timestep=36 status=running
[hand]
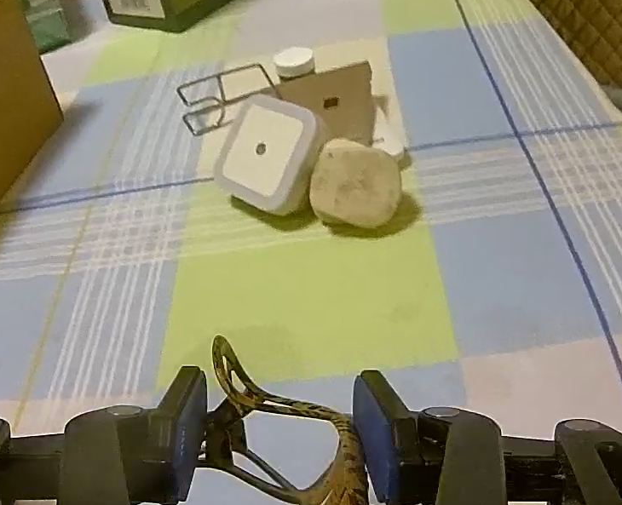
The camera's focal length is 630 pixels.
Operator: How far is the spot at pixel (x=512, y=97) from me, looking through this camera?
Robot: It's about 44.7 cm away.
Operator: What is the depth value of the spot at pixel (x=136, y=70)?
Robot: 57.7 cm.
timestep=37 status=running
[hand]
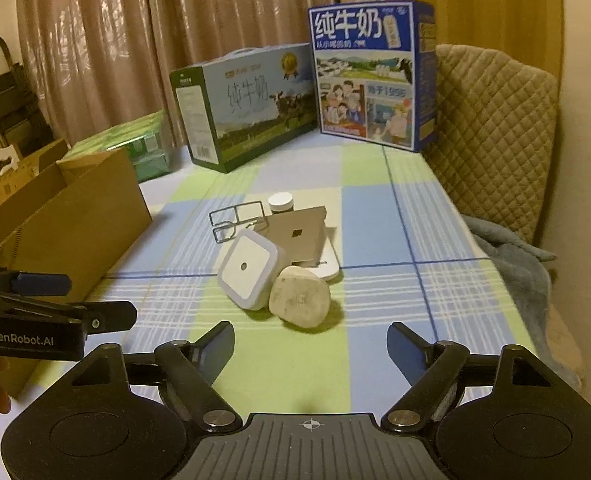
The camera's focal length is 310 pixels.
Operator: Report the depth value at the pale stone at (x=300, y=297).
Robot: Somewhere near 25.8 cm.
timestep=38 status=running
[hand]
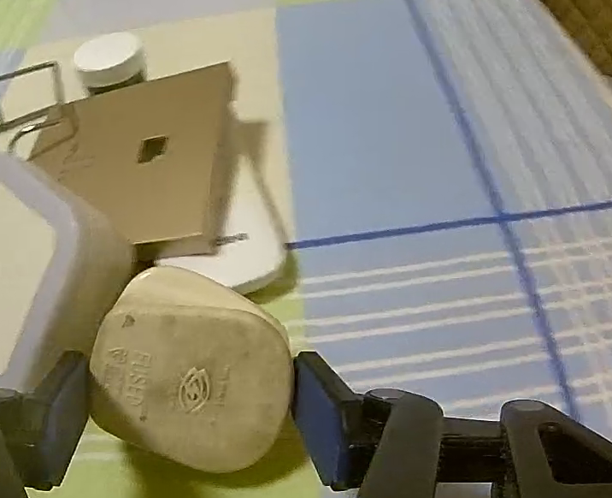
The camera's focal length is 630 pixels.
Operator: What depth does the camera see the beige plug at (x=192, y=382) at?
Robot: Roughly 13.3 cm.
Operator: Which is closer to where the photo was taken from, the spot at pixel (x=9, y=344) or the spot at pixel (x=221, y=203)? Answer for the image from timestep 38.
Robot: The spot at pixel (x=9, y=344) is closer to the camera.
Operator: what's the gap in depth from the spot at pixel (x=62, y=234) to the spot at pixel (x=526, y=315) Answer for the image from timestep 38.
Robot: The spot at pixel (x=526, y=315) is 3.7 cm farther back.
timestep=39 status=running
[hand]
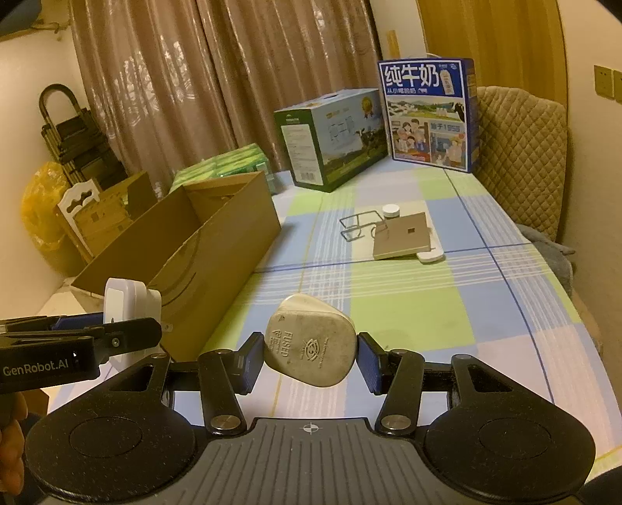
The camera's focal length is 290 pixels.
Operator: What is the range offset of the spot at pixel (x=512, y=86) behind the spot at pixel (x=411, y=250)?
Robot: Roughly 14.6 cm farther from the camera.
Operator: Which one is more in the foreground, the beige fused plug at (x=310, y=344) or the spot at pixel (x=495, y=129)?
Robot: Going with the beige fused plug at (x=310, y=344).
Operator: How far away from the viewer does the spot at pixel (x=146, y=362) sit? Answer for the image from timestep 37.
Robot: 8.0 cm or so.
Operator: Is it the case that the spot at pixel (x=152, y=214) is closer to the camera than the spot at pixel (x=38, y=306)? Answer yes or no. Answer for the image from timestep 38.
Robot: no
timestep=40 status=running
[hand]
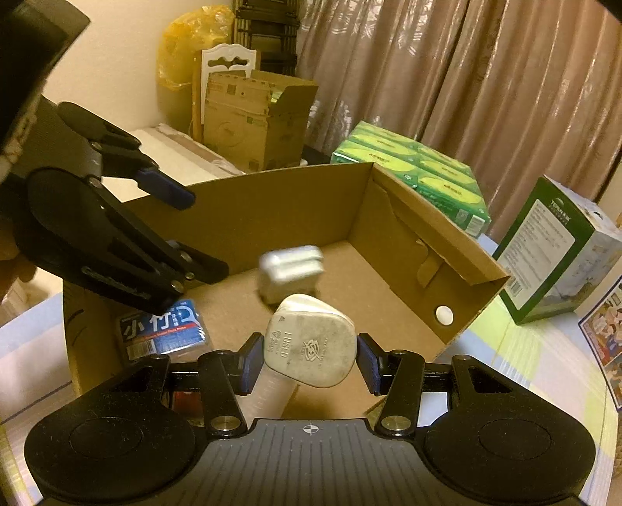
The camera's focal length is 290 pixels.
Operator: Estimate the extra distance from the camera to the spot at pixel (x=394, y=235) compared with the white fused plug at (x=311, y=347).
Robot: by 20.6 cm
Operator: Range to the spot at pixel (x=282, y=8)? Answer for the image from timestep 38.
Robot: Close to 33.8 cm.
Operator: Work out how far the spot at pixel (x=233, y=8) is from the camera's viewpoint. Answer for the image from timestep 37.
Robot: 113.6 cm or so.
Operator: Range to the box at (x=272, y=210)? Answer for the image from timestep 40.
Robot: The depth is 29.8 cm.
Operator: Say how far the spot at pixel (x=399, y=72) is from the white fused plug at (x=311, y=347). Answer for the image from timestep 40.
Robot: 149.0 cm or so.
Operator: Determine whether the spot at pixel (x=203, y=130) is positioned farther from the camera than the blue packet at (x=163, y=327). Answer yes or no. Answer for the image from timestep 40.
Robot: yes
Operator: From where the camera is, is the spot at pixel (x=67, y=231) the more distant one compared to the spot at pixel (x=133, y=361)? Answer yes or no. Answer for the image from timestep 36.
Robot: yes
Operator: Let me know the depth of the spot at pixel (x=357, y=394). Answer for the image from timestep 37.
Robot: It's about 21.1 cm away.
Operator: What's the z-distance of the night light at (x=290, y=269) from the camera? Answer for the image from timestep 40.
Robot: Depth: 27.5 cm.
